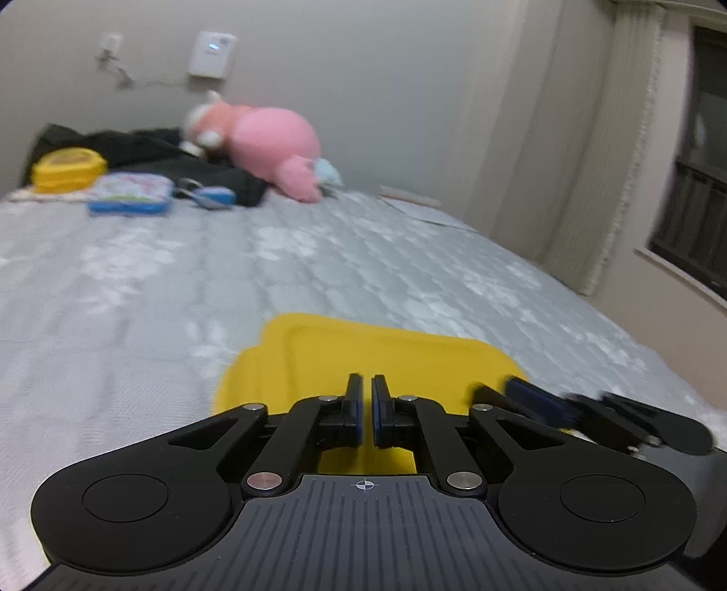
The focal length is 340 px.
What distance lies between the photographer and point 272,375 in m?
0.153

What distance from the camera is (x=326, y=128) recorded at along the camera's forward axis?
3.630 ft

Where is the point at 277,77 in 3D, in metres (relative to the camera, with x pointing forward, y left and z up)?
(0.952, 0.293, 0.761)

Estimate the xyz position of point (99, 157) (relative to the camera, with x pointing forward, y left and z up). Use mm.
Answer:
(493, 540, 294)

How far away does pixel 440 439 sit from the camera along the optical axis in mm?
77

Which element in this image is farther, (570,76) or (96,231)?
(570,76)

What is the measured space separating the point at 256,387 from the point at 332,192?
0.955 meters

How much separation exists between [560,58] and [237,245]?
1.729 m

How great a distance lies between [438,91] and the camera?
1.163 m

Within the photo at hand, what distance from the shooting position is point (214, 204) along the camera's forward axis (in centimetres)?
56.4

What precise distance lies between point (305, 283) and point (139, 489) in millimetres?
375

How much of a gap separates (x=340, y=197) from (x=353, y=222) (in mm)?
275

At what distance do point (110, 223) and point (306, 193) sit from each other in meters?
0.495

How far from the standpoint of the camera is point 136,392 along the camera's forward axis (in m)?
0.191

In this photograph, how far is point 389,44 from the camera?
100.4cm

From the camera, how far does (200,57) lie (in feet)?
2.630

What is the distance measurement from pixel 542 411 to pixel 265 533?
17.3cm

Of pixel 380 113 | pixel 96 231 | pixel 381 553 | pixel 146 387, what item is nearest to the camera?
pixel 381 553

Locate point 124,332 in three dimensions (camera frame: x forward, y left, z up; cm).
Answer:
(23.4, 20.1, -2.6)

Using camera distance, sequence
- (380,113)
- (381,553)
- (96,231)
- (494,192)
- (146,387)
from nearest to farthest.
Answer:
(381,553), (146,387), (96,231), (380,113), (494,192)

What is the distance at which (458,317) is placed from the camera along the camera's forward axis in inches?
18.15

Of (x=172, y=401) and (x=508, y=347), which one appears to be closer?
(x=172, y=401)
